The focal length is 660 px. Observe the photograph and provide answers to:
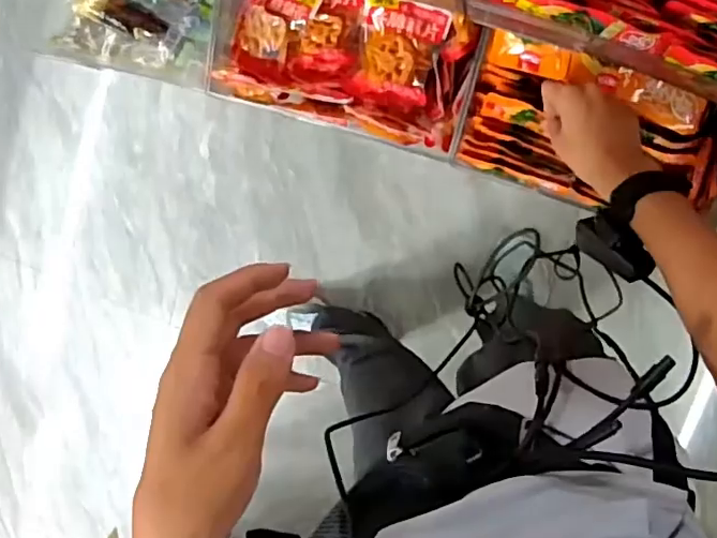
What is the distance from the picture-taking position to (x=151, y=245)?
1.549m

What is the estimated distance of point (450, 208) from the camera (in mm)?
1368

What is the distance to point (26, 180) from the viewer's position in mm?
1597

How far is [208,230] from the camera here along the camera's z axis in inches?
60.54

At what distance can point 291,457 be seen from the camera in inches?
73.21

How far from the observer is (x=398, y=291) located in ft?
4.676

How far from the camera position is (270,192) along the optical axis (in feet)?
4.799

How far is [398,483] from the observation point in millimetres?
440

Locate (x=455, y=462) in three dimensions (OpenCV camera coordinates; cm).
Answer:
(6.4, 13.0, 42.9)

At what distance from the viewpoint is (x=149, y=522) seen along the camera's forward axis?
27.0 centimetres
